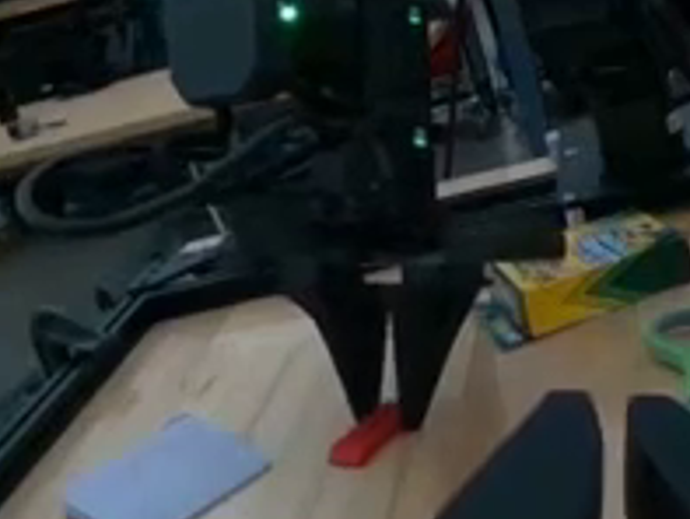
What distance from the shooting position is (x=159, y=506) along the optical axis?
0.57m

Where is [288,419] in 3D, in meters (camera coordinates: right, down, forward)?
(-0.027, 0.085, 0.621)

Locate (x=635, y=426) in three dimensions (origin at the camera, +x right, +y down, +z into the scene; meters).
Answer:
(0.025, 0.014, 0.095)

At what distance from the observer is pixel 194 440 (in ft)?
2.08

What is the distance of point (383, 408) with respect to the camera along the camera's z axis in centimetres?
57.0

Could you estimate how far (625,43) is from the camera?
0.69m

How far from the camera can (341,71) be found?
0.51m

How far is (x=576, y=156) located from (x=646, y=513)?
0.70 meters

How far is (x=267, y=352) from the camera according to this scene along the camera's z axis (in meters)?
0.72

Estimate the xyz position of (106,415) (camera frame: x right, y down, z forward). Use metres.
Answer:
(-0.140, 0.095, 0.718)

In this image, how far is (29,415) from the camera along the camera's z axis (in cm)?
71.5

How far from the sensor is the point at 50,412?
720 mm

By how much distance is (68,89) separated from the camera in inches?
139.06

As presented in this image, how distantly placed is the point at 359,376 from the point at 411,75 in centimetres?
14.9
